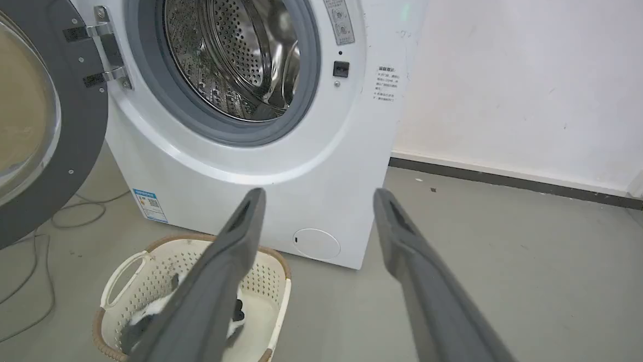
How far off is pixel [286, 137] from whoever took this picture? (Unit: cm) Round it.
50 cm
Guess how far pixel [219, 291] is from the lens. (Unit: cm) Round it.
7 cm
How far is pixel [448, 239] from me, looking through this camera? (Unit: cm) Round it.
80 cm
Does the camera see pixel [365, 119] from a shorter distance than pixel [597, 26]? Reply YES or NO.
YES
